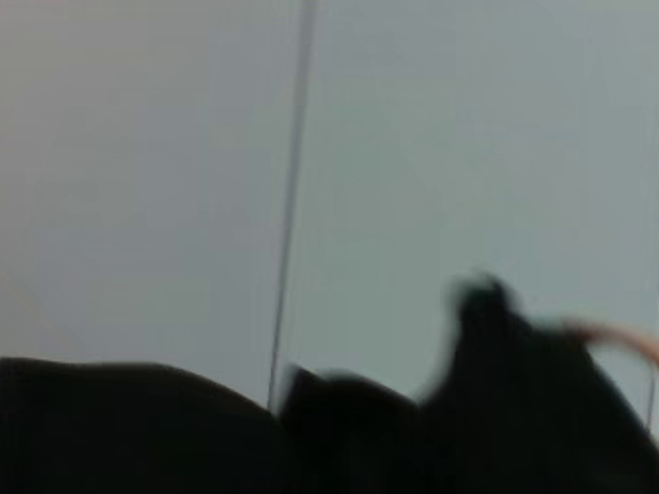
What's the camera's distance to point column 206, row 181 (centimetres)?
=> About 55 cm.
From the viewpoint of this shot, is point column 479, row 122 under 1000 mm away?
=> Yes.
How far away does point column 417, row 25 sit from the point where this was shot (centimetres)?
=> About 65 cm.
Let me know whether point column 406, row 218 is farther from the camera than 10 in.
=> Yes.
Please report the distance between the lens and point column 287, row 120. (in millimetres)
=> About 584 mm.
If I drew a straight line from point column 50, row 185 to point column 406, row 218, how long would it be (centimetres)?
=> About 22 cm.
